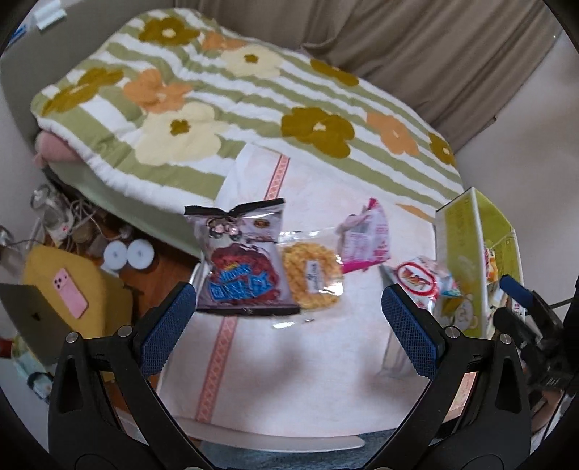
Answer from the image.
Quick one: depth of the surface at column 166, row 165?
Approximately 16.1 inches

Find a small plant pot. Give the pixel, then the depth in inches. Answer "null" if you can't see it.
null

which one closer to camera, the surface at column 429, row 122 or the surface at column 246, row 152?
The surface at column 246, row 152

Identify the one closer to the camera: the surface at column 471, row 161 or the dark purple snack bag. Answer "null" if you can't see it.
The dark purple snack bag

